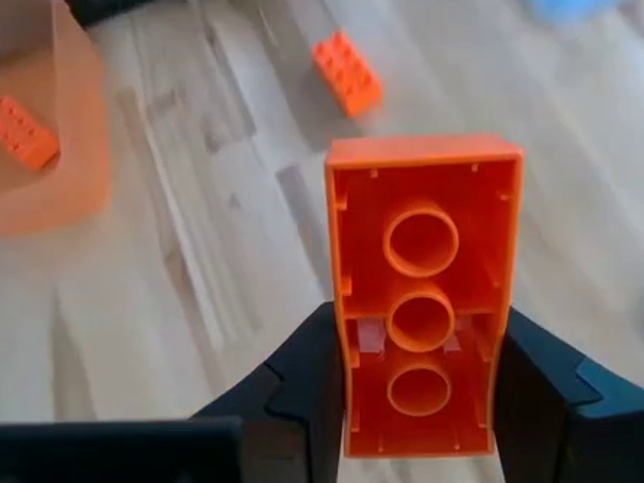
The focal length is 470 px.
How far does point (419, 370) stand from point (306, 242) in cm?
26.4

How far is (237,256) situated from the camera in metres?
0.361

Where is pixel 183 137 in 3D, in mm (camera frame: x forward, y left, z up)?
(401, 114, 87)

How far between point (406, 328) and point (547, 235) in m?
0.275

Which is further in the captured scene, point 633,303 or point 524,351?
point 633,303

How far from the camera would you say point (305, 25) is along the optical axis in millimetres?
413

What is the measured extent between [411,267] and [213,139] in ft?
1.125

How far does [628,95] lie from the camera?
339 millimetres

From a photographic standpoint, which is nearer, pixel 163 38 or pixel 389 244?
pixel 389 244

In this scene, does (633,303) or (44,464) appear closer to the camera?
(44,464)

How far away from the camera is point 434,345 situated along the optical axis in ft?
0.277

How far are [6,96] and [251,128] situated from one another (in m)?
0.210

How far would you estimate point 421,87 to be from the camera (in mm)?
374

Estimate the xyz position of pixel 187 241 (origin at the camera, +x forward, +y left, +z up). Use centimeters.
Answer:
(37.2, 10.2, 0.0)

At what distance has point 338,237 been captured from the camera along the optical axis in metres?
0.083

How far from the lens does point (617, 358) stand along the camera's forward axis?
29.0 centimetres

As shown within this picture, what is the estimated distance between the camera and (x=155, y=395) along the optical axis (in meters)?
0.341

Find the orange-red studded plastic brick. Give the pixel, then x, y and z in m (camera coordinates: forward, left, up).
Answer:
(422, 306), at (0.088, -0.019, -0.012)
